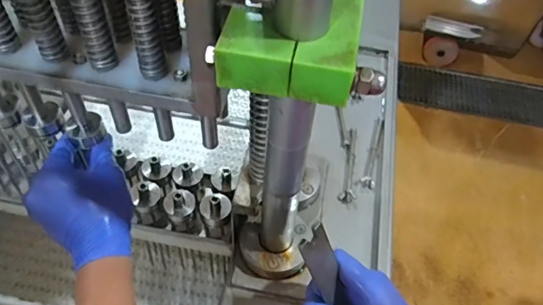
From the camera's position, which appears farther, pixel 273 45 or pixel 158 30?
pixel 158 30

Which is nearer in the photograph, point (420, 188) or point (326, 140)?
point (326, 140)

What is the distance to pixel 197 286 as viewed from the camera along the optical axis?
672 millimetres

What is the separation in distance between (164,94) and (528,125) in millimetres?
2158

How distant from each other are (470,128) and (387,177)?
1711 mm

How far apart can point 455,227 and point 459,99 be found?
715 mm

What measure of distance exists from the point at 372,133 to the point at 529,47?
219.2 cm

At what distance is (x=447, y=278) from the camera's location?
1613 millimetres

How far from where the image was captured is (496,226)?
5.843 ft

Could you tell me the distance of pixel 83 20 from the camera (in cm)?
35.3

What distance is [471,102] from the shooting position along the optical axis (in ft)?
7.12

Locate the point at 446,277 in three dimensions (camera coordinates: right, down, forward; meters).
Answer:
(0.614, 0.438, 1.617)

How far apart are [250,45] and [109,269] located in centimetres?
24.8

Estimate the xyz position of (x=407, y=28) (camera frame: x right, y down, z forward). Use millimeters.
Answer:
(650, -593, 2202)

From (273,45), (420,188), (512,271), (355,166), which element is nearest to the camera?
(273,45)

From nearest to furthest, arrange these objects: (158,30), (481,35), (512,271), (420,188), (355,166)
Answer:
(158,30) → (355,166) → (512,271) → (420,188) → (481,35)

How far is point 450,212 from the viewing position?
1.77 metres

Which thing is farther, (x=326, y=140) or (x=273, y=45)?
(x=326, y=140)

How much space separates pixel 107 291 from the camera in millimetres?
394

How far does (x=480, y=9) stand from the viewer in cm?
226.4

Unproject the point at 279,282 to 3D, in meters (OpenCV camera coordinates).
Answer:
(0.009, 0.143, 0.504)

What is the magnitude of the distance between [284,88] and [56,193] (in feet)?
0.82

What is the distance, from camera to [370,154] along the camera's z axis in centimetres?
64.0
